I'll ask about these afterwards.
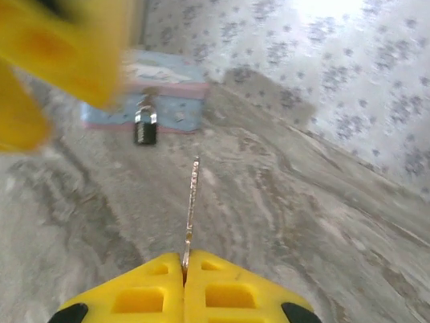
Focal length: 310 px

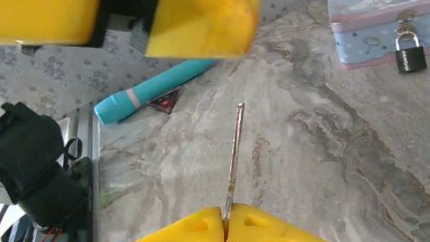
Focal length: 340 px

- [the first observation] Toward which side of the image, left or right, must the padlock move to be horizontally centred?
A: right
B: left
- A
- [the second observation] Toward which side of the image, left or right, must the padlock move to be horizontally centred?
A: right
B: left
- B
